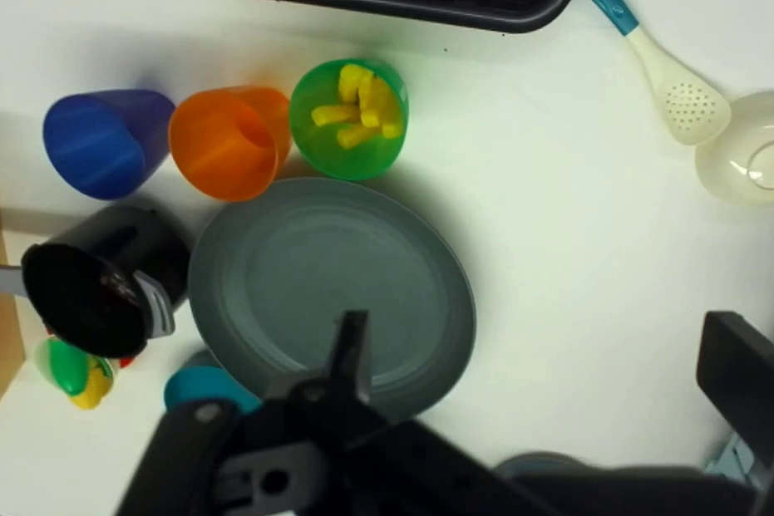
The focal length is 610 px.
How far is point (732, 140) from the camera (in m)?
0.419
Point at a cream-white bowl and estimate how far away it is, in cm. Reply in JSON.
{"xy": [761, 149], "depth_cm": 42.0}
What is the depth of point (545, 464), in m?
0.599
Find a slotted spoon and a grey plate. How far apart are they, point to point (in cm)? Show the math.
Slotted spoon: pixel (691, 108), depth ≈ 41.1 cm
Grey plate: pixel (334, 285), depth ≈ 54.8 cm
Difference across the image ≈ 28.7 cm
Depth difference = 54.8 − 41.1 = 13.7 cm
Straight-line distance = √(difference across the image² + depth difference²) = √(28.7² + 13.7²) = 31.8 cm
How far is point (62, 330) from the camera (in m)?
0.528
